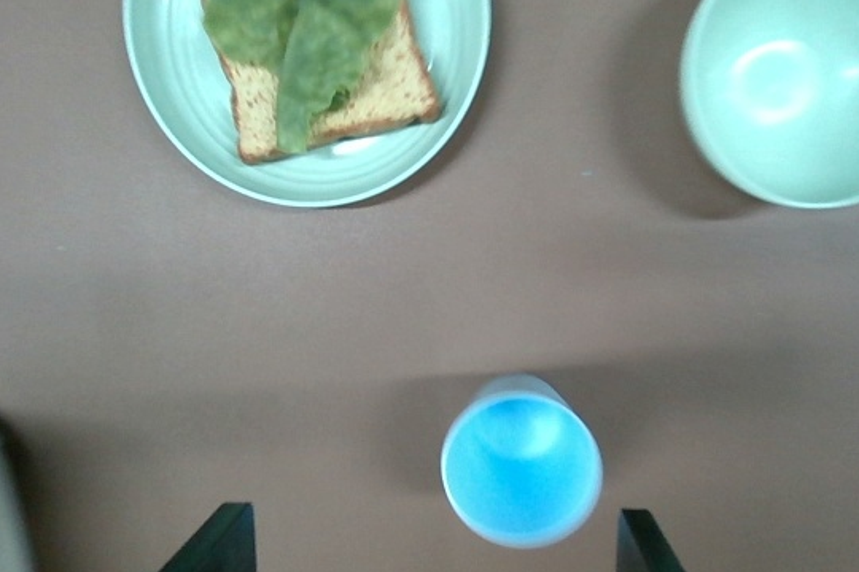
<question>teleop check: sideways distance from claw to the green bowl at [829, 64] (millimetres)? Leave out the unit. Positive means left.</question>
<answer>-204</answer>
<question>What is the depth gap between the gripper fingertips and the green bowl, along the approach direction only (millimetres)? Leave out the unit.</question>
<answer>188</answer>
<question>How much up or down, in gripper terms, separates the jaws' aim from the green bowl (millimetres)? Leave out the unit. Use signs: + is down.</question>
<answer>-181</answer>
